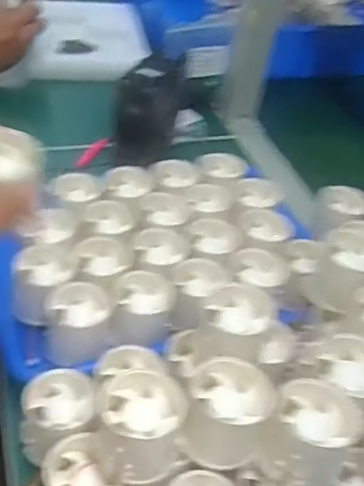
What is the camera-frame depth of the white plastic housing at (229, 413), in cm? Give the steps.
Edge pixels: (225, 356), (225, 470)
Actual size parallel to the image plane ≈ 7.7 cm
Size in the image = 470 − 356 = 114 px
Focal length ≈ 600 px
Depth = focal length × actual size / size in the image = 600 × 7.7 / 114 = 40.5 cm
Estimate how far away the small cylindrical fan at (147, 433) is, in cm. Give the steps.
Edge pixels: (141, 369), (141, 482)
Actual size parallel to the image plane ≈ 7.4 cm
Size in the image = 482 − 369 = 113 px
Depth = focal length × actual size / size in the image = 600 × 7.4 / 113 = 39.3 cm
